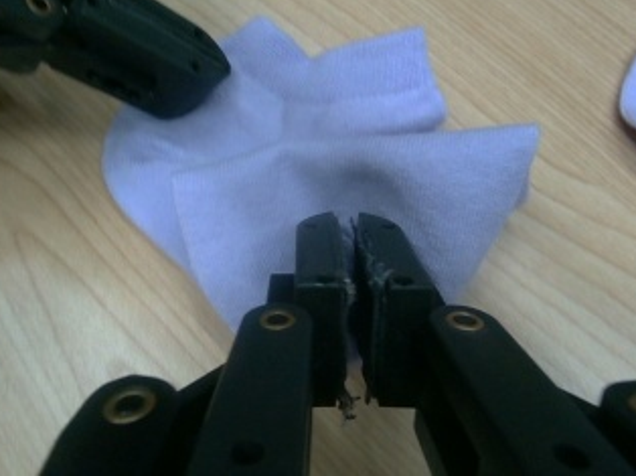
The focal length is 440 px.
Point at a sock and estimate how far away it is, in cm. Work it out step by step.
Position in the image: (353, 92)
Edge pixels: (118, 202), (419, 31)
Size in the image = √((419 − 118)² + (202 − 31)²) = 346 px
Real size ≈ 10.1 cm
Depth = focal length × real size ÷ size in the image = 440 × 10.1 ÷ 346 = 12.8 cm
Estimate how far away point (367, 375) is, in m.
0.077
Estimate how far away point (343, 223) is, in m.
0.093
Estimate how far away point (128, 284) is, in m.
0.118
